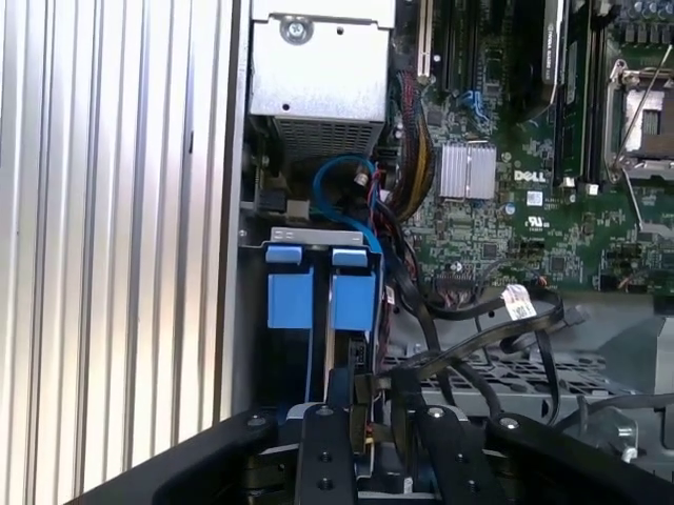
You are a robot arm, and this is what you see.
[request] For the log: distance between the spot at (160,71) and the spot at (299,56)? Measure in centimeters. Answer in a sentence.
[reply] Going straight from the spot at (160,71) to the spot at (299,56) covers 22 centimeters.
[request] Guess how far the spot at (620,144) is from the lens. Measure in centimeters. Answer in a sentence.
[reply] Seen from the camera, the spot at (620,144) lies at a depth of 34 centimeters.
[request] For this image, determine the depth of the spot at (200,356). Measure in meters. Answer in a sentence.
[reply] The distance between the lens and the spot at (200,356) is 0.35 meters.
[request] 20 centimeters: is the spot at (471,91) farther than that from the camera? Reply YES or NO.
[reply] YES
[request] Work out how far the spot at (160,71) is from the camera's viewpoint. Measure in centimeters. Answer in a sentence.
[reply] In this image, the depth of the spot at (160,71) is roughly 35 centimeters.
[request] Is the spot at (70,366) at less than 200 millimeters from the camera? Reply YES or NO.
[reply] NO
